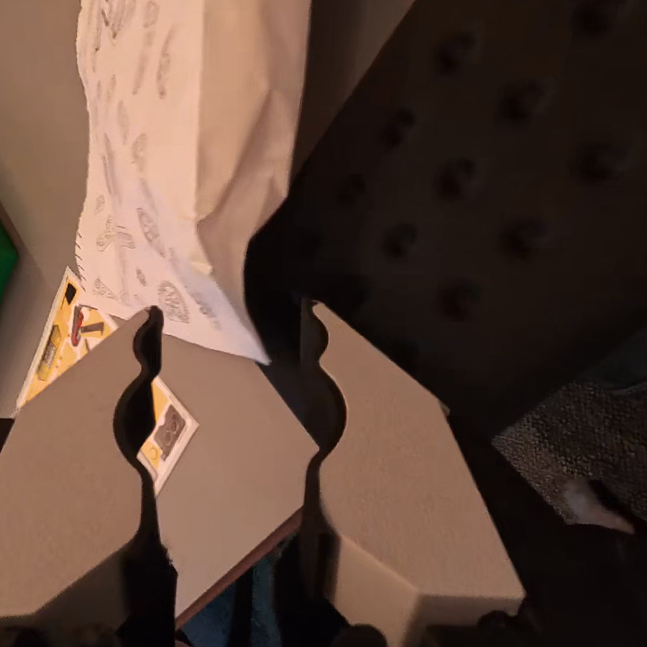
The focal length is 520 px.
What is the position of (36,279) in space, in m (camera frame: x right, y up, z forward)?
(-0.185, 0.027, 0.306)

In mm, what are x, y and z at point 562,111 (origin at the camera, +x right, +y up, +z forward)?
(53, 48, 136)

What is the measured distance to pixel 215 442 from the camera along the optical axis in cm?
22.5

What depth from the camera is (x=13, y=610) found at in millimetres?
55

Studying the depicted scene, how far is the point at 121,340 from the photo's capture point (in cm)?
10.9

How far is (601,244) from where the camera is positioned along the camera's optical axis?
13.2 centimetres

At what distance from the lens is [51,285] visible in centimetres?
29.6

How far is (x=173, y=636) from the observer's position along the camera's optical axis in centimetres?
22.4

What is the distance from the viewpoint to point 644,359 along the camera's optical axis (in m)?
0.231

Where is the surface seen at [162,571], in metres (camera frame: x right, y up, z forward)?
(-0.081, -0.124, 0.238)

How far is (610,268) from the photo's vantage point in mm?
131

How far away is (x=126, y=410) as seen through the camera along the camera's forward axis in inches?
3.57
